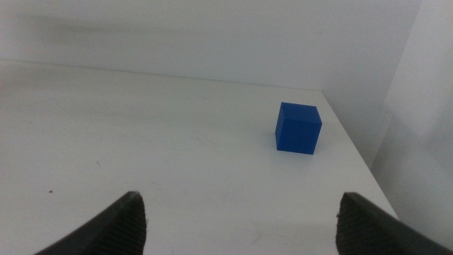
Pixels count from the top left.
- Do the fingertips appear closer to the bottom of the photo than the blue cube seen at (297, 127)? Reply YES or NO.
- YES.
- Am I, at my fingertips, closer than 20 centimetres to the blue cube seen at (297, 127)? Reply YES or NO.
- NO.
